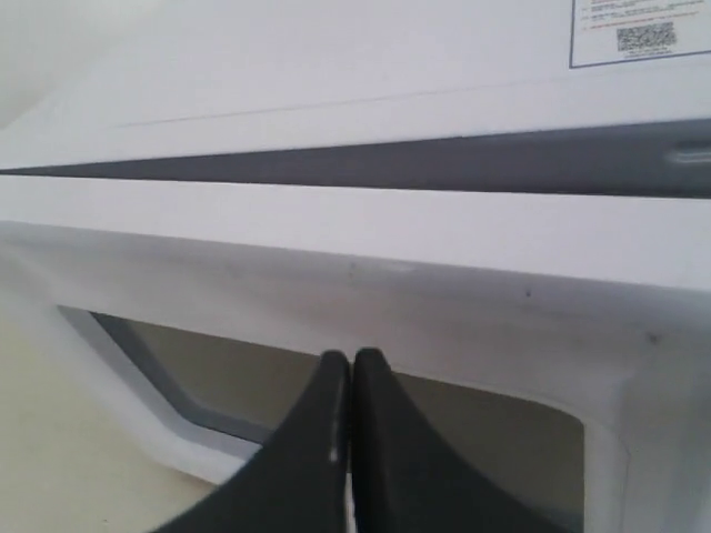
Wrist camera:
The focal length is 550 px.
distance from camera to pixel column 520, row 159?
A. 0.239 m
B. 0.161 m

B

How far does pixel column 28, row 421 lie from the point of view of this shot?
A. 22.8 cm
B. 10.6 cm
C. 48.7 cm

C

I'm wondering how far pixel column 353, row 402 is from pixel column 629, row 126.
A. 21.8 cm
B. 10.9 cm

B

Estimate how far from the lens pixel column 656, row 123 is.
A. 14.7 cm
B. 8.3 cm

A

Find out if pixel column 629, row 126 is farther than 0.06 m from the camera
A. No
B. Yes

B

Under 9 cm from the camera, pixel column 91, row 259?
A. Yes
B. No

B

